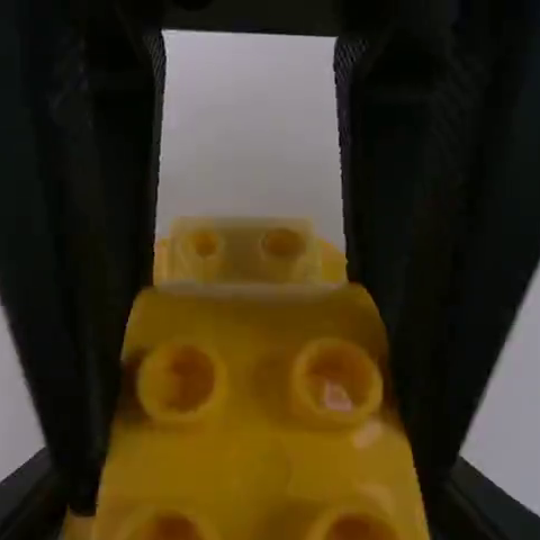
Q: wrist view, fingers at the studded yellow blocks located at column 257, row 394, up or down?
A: up
